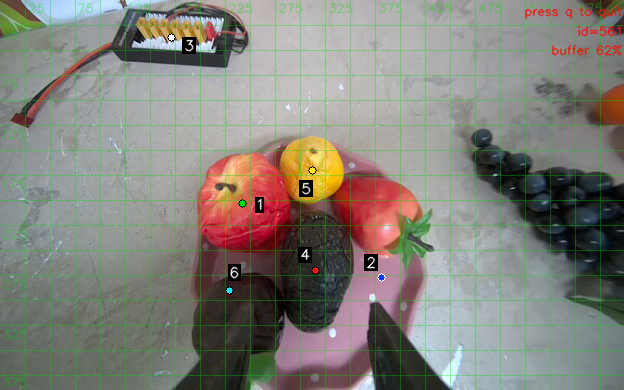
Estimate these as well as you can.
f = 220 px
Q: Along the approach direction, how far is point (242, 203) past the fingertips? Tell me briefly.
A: Still 6.2 centimeters.
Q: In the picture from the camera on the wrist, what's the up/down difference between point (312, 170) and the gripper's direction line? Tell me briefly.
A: Go 2.5 centimeters up.
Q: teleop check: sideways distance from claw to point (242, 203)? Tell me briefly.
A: Roughly 4.4 centimeters to the left for point (242, 203).
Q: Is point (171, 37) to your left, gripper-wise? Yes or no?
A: yes
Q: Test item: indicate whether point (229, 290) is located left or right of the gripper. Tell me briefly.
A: It's left for point (229, 290).
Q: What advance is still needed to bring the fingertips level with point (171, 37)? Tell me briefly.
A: 27.0 centimeters forward.
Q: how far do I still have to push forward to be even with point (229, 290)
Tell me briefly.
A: 3.6 centimeters along the approach axis.
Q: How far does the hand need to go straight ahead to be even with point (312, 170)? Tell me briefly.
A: Roughly 9.8 centimeters ahead of the tips.
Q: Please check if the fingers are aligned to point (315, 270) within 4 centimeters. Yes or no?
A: yes
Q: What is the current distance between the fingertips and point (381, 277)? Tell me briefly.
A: Close to 11.8 centimeters.
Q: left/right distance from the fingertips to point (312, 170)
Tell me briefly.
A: 0.2 centimeters to the right.
